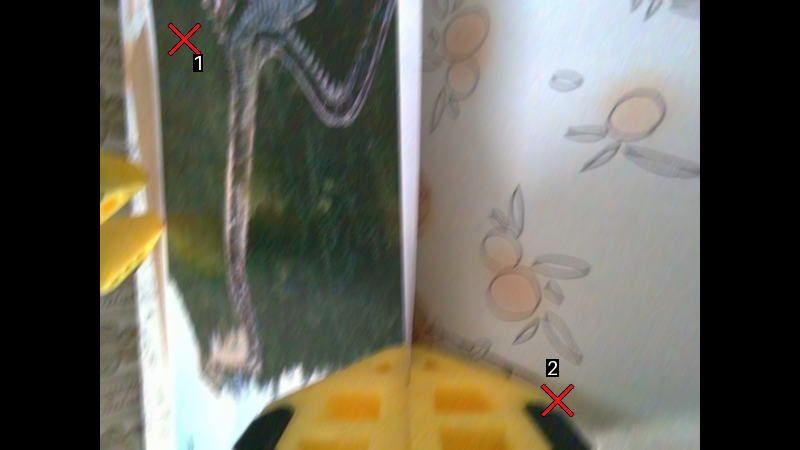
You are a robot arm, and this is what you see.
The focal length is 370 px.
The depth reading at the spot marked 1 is 21.8 cm.
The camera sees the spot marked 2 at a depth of 7.6 cm.
